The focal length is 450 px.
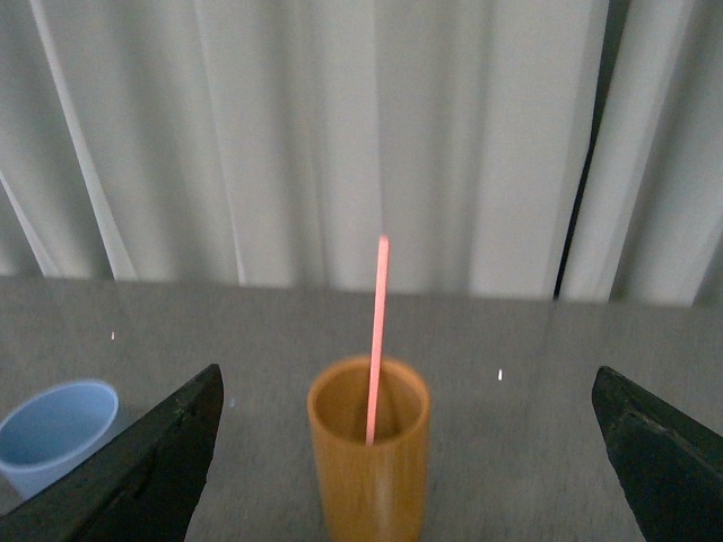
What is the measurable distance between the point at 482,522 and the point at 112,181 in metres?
0.59

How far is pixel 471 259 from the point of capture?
624 mm

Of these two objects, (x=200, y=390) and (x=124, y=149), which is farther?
(x=124, y=149)

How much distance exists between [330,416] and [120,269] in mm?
519

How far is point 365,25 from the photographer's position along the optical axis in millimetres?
463

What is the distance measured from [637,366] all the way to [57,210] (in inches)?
31.53

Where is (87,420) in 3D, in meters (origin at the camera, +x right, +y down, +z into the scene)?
(-0.220, 0.116, 0.357)

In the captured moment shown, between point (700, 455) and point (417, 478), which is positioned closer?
point (700, 455)

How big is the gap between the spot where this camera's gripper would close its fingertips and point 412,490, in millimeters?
231

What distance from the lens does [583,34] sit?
0.46 meters

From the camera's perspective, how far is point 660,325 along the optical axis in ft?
1.86

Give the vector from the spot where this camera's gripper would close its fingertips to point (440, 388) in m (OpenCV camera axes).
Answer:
(0.075, 0.098, 0.382)

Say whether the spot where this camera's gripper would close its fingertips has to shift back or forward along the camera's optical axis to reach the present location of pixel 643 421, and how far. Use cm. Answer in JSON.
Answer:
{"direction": "back", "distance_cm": 1.8}

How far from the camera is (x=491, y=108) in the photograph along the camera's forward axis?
51.4cm

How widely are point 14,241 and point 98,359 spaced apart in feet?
1.07

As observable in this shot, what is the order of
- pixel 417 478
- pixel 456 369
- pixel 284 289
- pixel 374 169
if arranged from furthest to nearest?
1. pixel 284 289
2. pixel 374 169
3. pixel 456 369
4. pixel 417 478

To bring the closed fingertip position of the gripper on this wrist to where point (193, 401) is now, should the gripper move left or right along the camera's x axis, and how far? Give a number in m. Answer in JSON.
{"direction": "left", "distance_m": 0.040}

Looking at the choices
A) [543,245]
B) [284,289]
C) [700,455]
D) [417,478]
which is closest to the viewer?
[700,455]

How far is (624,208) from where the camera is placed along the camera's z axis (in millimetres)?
552

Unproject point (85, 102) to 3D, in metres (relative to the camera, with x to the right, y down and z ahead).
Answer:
(-0.339, -0.214, 0.546)

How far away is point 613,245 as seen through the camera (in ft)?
1.91

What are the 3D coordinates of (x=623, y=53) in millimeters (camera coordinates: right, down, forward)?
(282, -241, 481)

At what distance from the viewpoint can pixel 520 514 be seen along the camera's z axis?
0.36 meters

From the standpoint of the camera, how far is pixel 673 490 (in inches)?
3.01

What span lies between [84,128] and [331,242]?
13.56 inches

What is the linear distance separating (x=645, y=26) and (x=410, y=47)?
0.785ft
